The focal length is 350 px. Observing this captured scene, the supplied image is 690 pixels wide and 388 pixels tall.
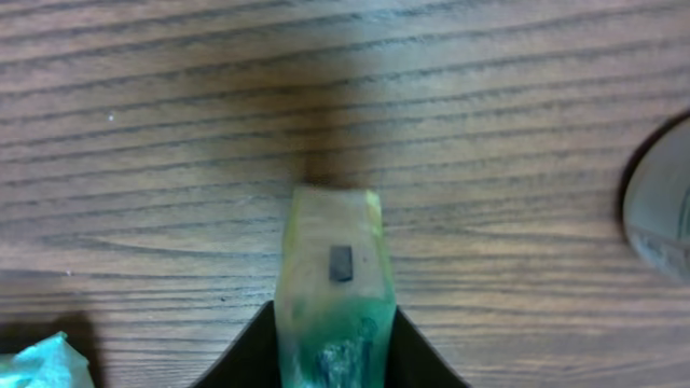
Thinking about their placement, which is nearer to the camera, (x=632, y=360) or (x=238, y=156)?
(x=238, y=156)

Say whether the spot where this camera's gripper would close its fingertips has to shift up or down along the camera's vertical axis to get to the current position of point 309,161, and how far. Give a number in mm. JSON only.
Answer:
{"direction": "up", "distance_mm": 46}

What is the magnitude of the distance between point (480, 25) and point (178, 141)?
0.11 meters

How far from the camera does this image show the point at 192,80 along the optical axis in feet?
0.36

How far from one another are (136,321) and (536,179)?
16.4 cm

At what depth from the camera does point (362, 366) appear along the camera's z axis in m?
0.07

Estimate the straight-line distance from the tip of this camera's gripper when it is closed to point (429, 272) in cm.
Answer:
5.7

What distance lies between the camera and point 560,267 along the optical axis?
0.468ft

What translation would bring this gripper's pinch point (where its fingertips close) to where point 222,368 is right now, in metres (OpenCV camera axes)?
(-0.020, -0.005, -0.035)

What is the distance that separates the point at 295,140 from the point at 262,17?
0.04 metres

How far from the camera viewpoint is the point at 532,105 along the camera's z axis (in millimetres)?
120

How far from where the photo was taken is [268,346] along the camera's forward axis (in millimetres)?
68

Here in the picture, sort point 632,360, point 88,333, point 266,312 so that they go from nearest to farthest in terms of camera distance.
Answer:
point 266,312, point 88,333, point 632,360

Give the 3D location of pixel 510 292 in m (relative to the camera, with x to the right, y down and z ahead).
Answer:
(0.071, 0.042, 0.145)

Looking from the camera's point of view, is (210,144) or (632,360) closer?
(210,144)

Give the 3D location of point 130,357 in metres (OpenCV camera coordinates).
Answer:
(-0.087, 0.068, 0.143)

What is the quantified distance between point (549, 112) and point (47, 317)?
0.20 m

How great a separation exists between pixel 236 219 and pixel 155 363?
76 mm

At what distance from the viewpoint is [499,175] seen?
0.13m

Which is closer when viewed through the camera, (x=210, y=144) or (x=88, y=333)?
(x=210, y=144)

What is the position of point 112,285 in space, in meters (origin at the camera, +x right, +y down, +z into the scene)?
(-0.087, 0.035, 0.132)

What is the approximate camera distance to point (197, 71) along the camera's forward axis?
110 mm

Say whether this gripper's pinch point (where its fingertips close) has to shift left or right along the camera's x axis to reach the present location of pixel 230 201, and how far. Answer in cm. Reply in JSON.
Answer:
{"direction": "left", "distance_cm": 3.9}

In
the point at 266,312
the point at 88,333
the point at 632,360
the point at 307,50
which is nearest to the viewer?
the point at 266,312

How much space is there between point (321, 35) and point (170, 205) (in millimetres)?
78

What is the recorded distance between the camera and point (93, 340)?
0.456ft

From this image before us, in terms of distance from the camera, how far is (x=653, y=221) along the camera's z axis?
11.9 centimetres
